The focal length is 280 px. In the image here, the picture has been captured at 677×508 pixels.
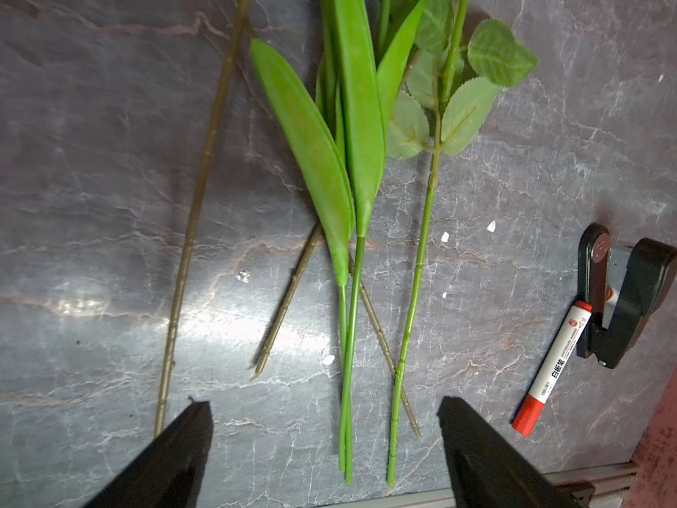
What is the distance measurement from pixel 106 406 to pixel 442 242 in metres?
0.219

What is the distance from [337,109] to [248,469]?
20.8 cm

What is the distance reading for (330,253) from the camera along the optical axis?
6.77 inches

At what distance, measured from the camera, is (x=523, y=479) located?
2.51 inches

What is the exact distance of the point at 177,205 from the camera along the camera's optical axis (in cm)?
13.0

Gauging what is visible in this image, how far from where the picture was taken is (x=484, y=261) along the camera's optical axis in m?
0.237

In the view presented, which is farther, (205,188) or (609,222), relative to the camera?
(609,222)

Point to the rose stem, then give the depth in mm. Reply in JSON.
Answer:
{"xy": [413, 307], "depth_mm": 198}

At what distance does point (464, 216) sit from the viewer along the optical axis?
21.5 centimetres

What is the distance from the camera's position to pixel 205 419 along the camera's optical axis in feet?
0.296

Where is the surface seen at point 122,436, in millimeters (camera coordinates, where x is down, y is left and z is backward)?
(88, 112, -143)

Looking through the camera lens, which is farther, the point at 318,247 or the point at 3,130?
the point at 318,247

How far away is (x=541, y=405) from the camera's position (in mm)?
306

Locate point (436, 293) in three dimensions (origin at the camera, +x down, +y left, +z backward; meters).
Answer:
(0.028, -0.074, -0.221)

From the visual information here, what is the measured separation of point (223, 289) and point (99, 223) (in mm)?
60

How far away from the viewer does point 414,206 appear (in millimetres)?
192

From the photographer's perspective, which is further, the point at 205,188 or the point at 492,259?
the point at 492,259

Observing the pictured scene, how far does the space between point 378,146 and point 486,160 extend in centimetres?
10.8

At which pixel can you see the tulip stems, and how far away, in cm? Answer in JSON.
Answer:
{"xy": [348, 374], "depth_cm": 18.3}
